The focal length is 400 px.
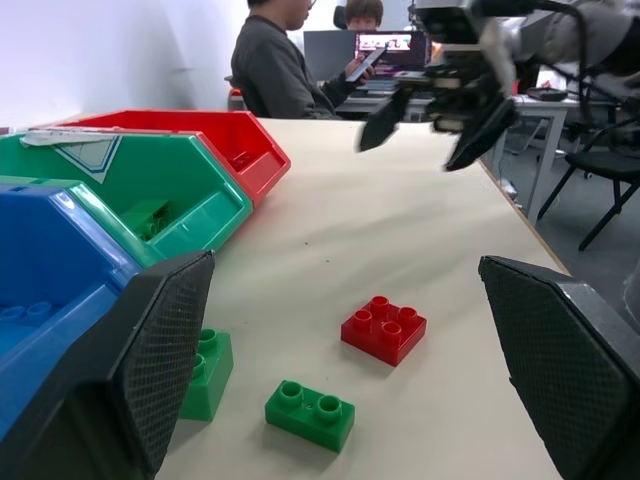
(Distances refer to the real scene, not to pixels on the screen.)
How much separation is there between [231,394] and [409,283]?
132 mm

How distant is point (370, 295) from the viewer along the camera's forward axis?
24.2 cm

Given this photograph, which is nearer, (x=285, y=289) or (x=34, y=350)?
(x=34, y=350)

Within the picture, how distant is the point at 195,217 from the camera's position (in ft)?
0.788

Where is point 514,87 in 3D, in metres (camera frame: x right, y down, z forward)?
(0.148, -0.116, 0.295)

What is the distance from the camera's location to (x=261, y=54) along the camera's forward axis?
3.537 ft

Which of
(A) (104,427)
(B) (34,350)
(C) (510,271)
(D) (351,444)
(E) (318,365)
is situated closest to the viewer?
(A) (104,427)

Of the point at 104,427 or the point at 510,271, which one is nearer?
the point at 104,427

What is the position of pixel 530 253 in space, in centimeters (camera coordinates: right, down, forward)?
(15.6, 0.9, 28.7)

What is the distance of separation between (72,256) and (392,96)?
0.273 metres

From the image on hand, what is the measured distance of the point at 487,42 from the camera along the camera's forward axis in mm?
278

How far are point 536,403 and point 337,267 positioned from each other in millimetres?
198

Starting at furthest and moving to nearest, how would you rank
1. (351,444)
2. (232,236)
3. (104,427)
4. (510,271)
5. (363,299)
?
(232,236)
(363,299)
(351,444)
(510,271)
(104,427)

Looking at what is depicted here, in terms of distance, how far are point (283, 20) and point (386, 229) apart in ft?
3.666

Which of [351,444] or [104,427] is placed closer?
[104,427]

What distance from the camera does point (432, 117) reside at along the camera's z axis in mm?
323

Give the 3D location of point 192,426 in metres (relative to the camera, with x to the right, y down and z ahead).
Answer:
(-0.051, 0.076, 0.159)

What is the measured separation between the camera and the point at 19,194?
0.519ft

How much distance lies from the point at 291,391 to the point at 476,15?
0.879 ft

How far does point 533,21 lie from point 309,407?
0.327 meters

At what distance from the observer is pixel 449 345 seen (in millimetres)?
201

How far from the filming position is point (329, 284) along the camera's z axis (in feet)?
0.829

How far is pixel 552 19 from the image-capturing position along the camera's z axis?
29.8 cm
